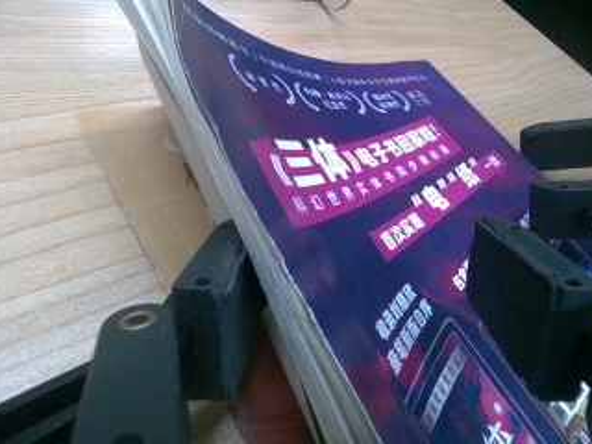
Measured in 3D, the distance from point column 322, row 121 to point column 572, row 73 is 319 millimetres.
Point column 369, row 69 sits 194 millimetres from the camera.
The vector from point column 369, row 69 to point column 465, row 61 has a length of 114 millimetres.
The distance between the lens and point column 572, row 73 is 340 millimetres.
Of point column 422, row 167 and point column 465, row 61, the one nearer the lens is point column 422, row 167.
